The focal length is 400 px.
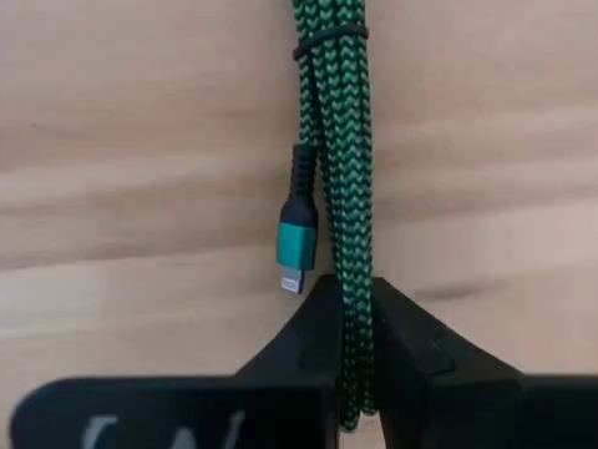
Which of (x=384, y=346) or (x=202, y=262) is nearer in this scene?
(x=384, y=346)

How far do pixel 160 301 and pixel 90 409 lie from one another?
2.75 inches

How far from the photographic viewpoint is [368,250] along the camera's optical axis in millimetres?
92

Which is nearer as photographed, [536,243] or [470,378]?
[470,378]

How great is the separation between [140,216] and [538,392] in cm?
9.0

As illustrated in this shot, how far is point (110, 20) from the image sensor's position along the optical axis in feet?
0.294

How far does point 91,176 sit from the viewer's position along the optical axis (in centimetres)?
9.7

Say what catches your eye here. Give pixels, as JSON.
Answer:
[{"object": "green braided cable", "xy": [344, 162]}]

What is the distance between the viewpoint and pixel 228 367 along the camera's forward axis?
109mm

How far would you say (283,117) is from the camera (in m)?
0.096

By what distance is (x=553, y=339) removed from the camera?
4.49 inches

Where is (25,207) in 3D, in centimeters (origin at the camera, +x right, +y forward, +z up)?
(-6.4, 9.7, 0.4)

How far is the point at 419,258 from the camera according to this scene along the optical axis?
10.6cm

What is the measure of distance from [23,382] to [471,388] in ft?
0.368

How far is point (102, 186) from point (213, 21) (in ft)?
0.150

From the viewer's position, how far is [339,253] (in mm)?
93

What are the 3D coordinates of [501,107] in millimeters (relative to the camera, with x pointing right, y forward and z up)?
(51, 99, 29)
